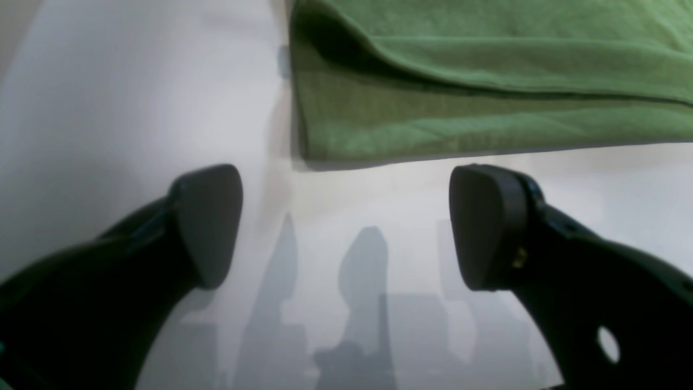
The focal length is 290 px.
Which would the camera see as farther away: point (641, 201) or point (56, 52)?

point (641, 201)

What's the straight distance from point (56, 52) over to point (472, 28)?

about 243 millimetres

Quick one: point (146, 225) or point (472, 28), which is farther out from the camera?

point (472, 28)

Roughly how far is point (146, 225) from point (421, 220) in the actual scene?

about 138 millimetres

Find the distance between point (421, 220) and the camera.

about 172 millimetres

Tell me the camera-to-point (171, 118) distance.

about 160 millimetres

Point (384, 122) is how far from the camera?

about 169 millimetres

